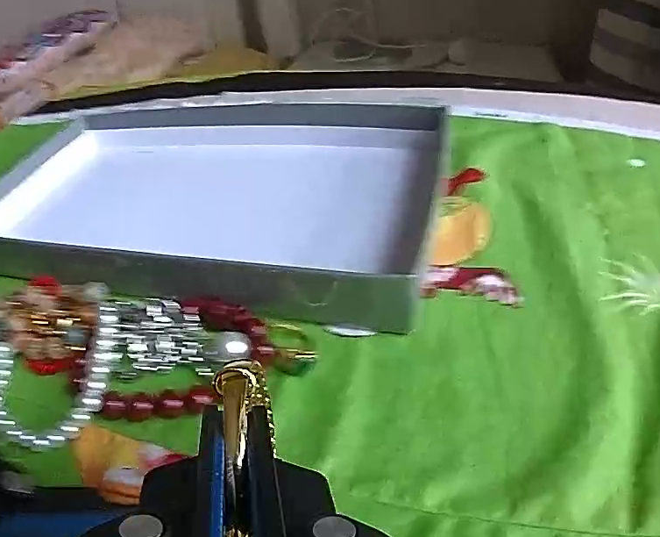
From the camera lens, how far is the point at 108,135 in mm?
408

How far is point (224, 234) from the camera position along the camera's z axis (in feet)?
0.968

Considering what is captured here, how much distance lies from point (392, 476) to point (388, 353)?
0.188ft

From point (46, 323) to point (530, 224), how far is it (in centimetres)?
25.3

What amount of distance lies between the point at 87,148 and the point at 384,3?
835 millimetres

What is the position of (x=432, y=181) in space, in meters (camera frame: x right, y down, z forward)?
(0.060, -0.050, 0.305)

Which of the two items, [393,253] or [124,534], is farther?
[393,253]

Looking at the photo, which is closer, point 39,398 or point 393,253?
point 39,398

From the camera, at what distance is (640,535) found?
0.468 feet

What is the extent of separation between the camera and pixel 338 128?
1.178 ft

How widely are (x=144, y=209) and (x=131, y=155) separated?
0.094 meters

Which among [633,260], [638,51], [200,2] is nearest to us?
[633,260]

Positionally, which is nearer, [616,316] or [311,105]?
[616,316]

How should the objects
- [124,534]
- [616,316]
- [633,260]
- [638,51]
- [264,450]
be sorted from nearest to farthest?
[124,534] → [264,450] → [616,316] → [633,260] → [638,51]

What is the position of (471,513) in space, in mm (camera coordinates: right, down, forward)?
(49, 78, 160)

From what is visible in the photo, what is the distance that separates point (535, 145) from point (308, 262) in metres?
0.194

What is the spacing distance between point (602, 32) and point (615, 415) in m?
0.729

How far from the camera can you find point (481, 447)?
18.1 cm

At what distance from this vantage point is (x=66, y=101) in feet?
1.819

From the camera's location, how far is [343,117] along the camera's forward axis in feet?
1.164

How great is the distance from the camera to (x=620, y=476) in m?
0.161

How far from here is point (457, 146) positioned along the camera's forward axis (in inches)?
13.91

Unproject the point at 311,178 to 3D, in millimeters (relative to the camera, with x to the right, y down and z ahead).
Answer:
(-11, -56, 333)
